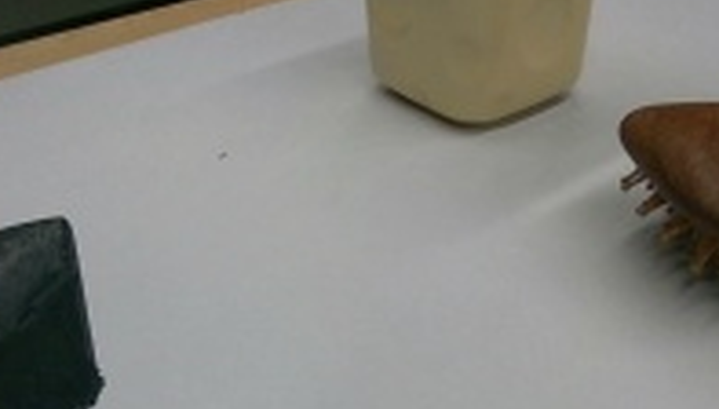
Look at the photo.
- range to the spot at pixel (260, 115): 37.8 centimeters
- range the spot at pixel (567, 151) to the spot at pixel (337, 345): 15.2 centimeters
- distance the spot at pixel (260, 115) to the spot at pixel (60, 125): 8.9 centimeters
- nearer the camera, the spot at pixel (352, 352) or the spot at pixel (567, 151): The spot at pixel (352, 352)
